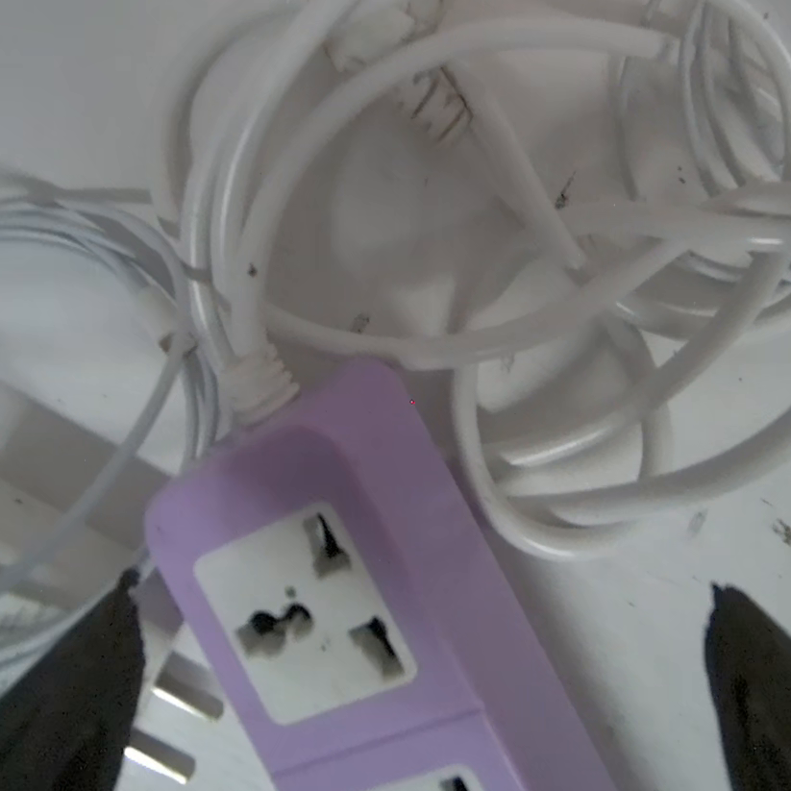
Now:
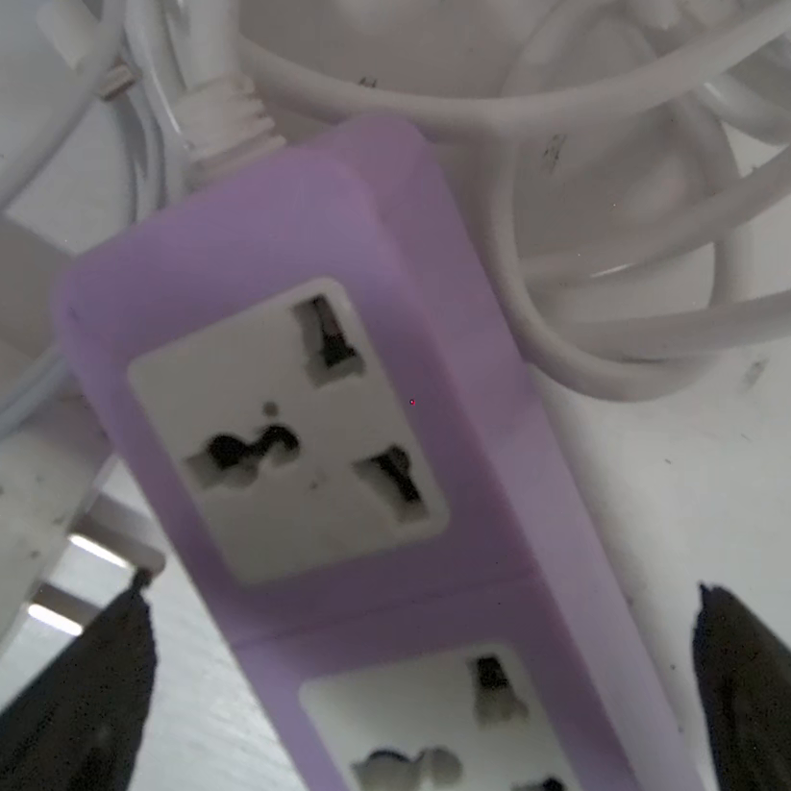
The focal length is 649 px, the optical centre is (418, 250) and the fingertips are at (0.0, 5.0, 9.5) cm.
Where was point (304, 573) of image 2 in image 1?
[319, 714]
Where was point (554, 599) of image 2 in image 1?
[490, 726]
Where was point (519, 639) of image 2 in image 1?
[475, 763]
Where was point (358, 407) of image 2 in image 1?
[348, 592]
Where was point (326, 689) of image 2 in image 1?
out of view
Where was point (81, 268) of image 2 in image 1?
[164, 496]
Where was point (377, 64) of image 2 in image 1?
[370, 301]
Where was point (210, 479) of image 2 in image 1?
[252, 643]
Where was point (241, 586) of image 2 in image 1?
[276, 726]
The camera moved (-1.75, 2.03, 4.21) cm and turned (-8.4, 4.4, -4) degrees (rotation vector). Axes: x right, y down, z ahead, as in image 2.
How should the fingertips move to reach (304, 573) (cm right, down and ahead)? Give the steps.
Match in image 1: (319, 714)
Lens distortion: small
Corrected for the turn = (319, 714) rotated by (8.4, -4.4, 4) degrees = (251, 580)
Shift in x = 251 - 304 = -53 px
Pixels from centre = 251 - 418 = -167 px
Depth = (focal length * move right - pixels from centre * move ahead) / shift = (649 * (-1.75) - (-167) * 4.21) / (-53) = (-1135.75 - (-703.07)) / (-53) = -432.68 / (-53) = 8.2 cm
Right of the camera: about -1.5 cm
Down from the camera: about 3.8 cm
From the fingertips = (right, down, depth) - fingertips = (-1.5, 3.8, 8.2) - (0.0, 5.0, 9.5) = (-1.5, -1.2, -1.3) cm
Is that point where the fingertips would close? maybe
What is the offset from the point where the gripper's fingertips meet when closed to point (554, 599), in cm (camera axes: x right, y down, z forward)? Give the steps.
Match in image 1: (490, 726)
Lens distortion: small
Corrected for the turn = (490, 726) rotated by (8.4, -4.4, 4) degrees = (409, 593)
Shift in x = 409 - 554 = -145 px
Pixels from centre = 409 - 418 = -9 px
Depth = (focal length * move right - pixels from centre * move ahead) / shift = (649 * (-1.75) - (-9) * 4.21) / (-145) = (-1135.75 - (-37.89)) / (-145) = -1097.86 / (-145) = 7.6 cm
Right of the camera: about 1.6 cm
Down from the camera: about 3.8 cm
From the fingertips = (right, down, depth) - fingertips = (1.6, 3.8, 7.6) - (0.0, 5.0, 9.5) = (1.6, -1.2, -1.9) cm
Is that point where the fingertips would close? no
